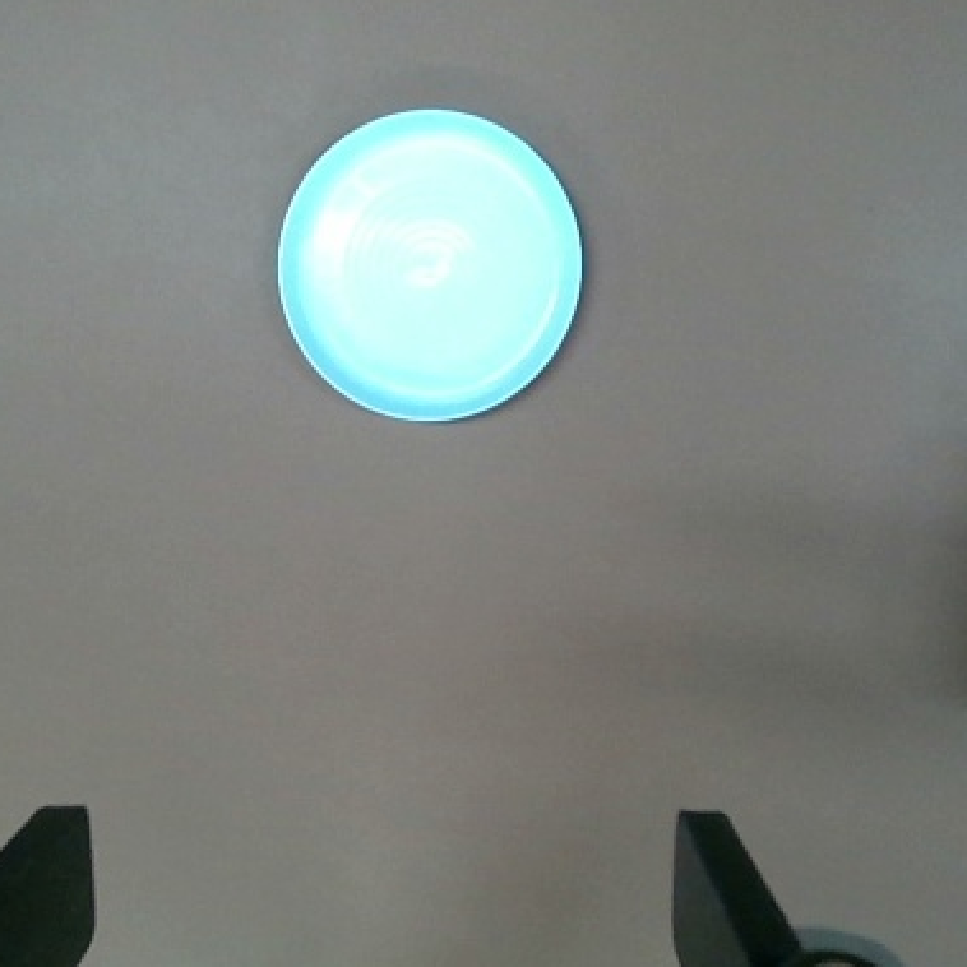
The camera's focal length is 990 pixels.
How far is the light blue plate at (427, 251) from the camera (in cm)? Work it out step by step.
Physical size ≈ 18.5 cm
Edges: (429, 110), (429, 419)
Size in pixels = 419 - 110 = 309 px
Depth = focal length · physical size / size in pixels = 990 · 18.5 / 309 = 59.3 cm
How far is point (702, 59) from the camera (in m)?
0.581
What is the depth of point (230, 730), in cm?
67.8
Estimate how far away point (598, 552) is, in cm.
63.2
